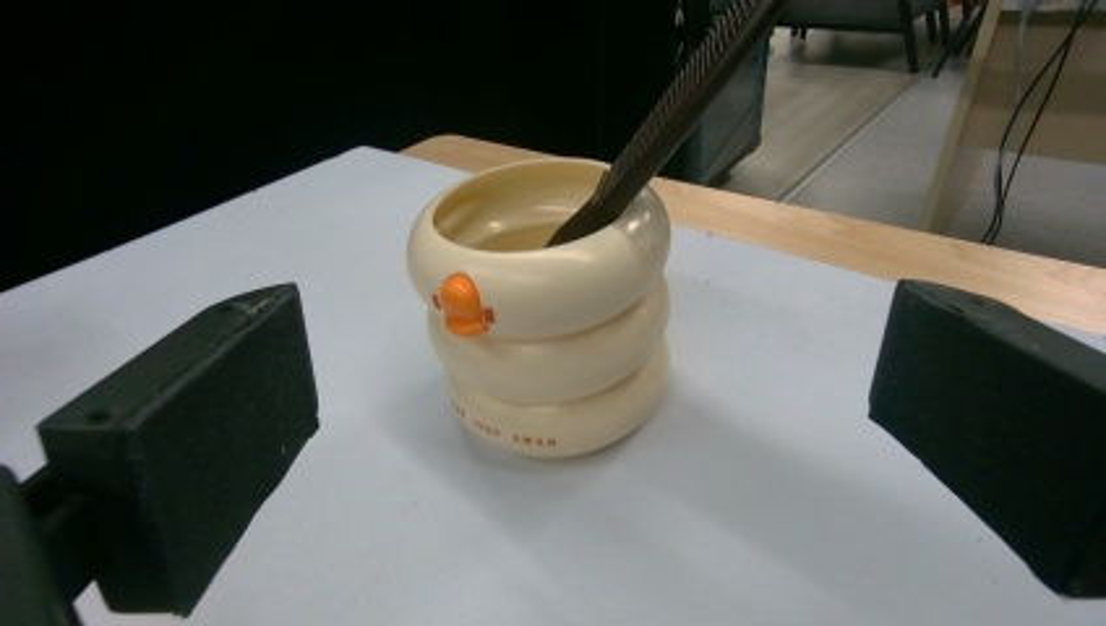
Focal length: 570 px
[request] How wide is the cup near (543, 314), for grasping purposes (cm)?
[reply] 9.4 centimeters.
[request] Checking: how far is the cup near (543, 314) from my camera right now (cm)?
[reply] 19.1 centimeters.
